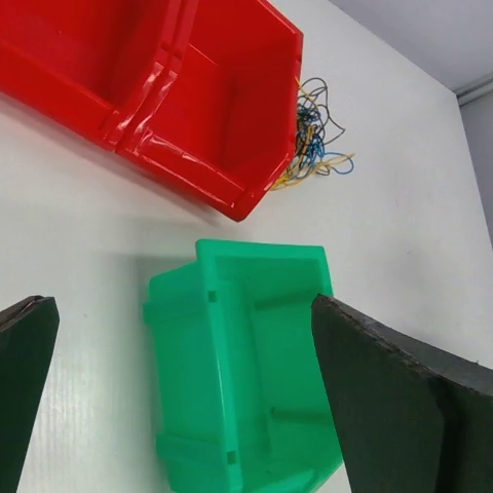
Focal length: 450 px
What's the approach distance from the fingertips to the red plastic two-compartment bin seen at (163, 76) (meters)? 0.187 m
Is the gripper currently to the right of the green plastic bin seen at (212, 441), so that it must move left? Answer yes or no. no
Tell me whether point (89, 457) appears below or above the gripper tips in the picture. below
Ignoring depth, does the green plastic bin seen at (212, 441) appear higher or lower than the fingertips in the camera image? lower
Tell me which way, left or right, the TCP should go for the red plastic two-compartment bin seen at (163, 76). left
